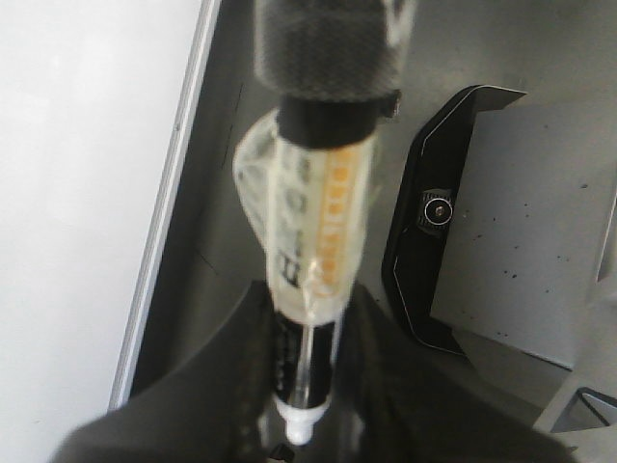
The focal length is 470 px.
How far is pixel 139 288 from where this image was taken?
406 mm

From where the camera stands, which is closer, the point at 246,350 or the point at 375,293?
the point at 246,350

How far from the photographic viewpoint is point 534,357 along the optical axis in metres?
0.55

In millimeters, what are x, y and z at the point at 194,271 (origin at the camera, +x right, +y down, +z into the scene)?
(-262, 140, 1081)

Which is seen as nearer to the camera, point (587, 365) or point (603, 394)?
point (603, 394)

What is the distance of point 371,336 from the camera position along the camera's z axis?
8.7cm

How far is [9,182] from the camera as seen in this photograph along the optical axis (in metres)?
0.31

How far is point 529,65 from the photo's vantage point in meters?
0.99

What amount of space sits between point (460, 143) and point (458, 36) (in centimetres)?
28.0

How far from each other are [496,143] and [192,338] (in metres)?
0.76

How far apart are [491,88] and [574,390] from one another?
59.3 cm

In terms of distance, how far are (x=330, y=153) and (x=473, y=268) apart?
2.277 ft

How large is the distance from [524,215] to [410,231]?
0.32m

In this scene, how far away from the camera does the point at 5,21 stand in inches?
11.44

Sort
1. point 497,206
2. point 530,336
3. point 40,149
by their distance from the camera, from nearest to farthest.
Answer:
point 40,149 < point 530,336 < point 497,206

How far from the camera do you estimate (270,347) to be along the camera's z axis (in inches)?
3.88

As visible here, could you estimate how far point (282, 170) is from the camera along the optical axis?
7.3 cm

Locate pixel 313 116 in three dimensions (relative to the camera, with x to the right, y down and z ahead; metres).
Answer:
(0.001, -0.013, 0.065)

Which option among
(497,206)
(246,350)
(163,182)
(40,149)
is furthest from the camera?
(497,206)

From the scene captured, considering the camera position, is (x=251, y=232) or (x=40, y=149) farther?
(x=251, y=232)

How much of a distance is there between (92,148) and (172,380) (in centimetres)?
31.9

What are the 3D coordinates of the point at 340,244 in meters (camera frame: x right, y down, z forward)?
(0.005, 0.006, 0.080)

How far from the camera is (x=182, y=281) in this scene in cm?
108.5
